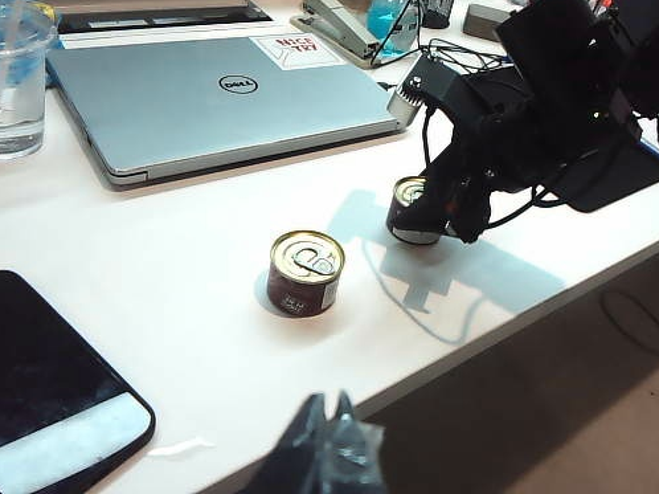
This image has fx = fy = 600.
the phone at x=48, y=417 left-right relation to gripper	left
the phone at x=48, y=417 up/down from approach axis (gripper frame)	down: 20 centimetres
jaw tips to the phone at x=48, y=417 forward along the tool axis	16 centimetres
